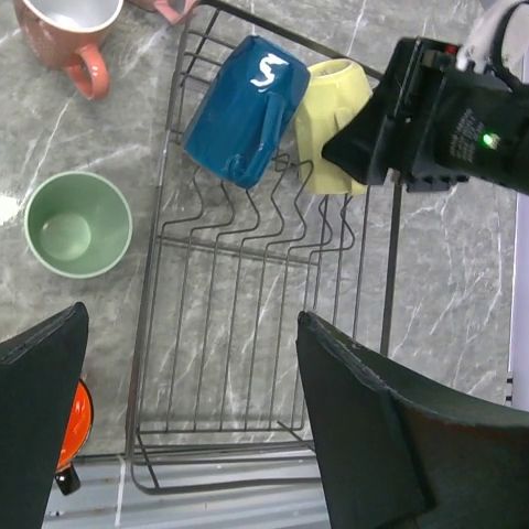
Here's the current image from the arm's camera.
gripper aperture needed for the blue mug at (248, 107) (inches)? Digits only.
3.0
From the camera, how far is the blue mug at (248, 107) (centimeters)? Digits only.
35.1
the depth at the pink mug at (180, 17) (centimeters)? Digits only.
38.7
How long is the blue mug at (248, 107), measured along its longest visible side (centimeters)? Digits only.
11.2
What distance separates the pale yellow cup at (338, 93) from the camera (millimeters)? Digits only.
382
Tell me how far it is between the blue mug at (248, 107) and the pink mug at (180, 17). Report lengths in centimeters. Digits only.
11.8
